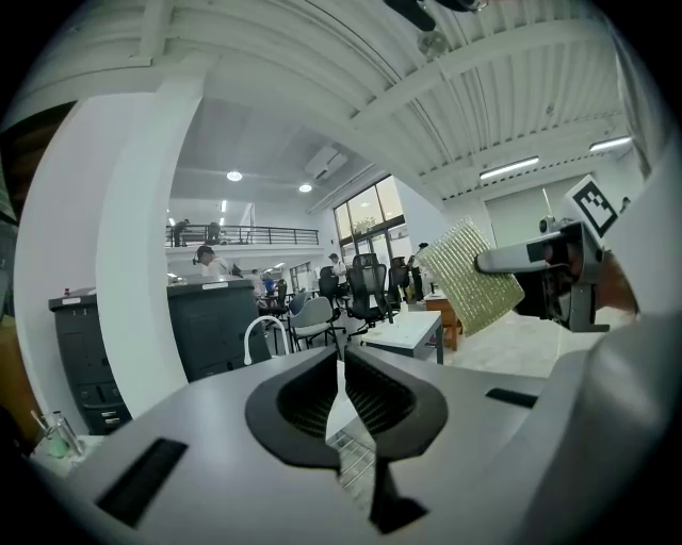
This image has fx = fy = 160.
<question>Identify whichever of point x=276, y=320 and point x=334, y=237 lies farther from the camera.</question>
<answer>Point x=334, y=237</answer>
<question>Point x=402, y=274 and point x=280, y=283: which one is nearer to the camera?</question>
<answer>Point x=402, y=274</answer>
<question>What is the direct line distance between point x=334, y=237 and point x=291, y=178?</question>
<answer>310 centimetres</answer>
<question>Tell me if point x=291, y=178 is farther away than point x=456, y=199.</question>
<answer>Yes</answer>
